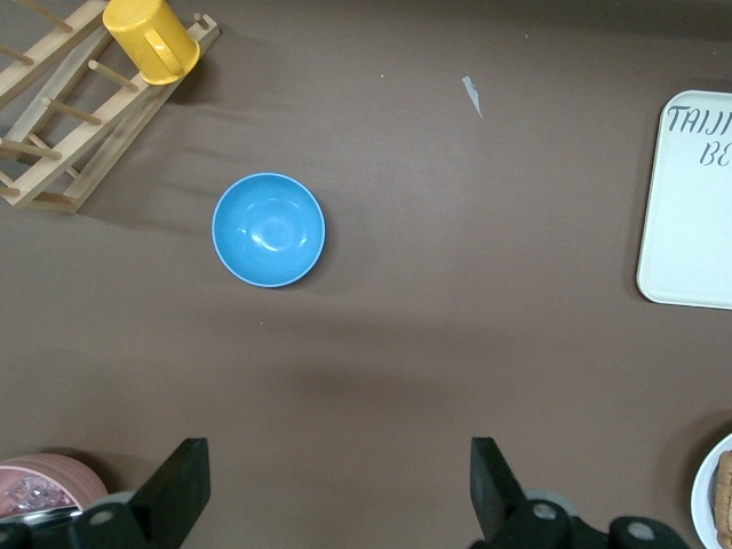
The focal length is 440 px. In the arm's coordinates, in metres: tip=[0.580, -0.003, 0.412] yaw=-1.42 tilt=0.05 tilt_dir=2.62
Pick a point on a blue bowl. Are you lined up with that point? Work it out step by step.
Blue bowl: pixel (268, 228)
Where the gripper would land: (372, 285)
Gap right in the image ≈ -0.131 m
Gap up in the image ≈ 0.078 m
Image right, in the arm's axes = (cos(yaw), sin(yaw)) = (cos(-1.42), sin(-1.42)) = (0.150, -0.989)
Image up, in the arm's axes = (-sin(yaw), cos(yaw)) = (0.989, 0.150)
Move = gap right × image right + gap up × image up = -0.131 × (0.150, -0.989) + 0.078 × (0.989, 0.150) = (0.057, 0.141) m
Target = tip + move = (0.580, -0.003) + (0.057, 0.141) = (0.637, 0.138) m
Length of the move = √(0.057² + 0.141²) = 0.152 m
Lined up (within 0.02 m)? 0.152 ≥ 0.02, so no
